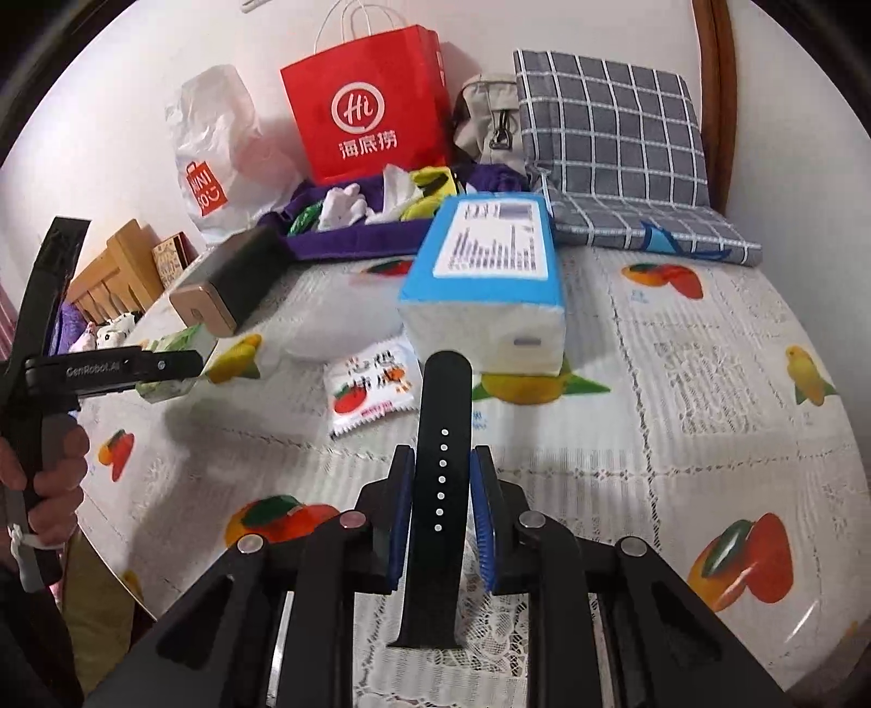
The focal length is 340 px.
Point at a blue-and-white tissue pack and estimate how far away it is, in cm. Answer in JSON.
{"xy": [482, 293], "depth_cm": 16.7}
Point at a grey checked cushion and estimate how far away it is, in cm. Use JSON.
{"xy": [612, 139], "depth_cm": 30.9}
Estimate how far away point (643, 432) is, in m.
0.158
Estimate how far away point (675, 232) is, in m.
0.254
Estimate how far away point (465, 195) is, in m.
0.261
